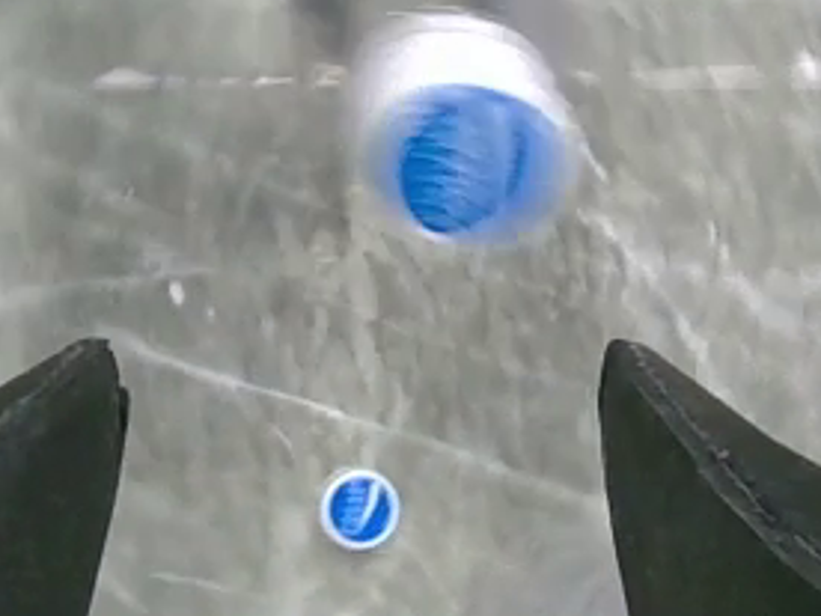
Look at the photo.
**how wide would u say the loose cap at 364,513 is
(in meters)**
0.029 meters.

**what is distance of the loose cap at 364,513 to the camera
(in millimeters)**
441 millimeters.

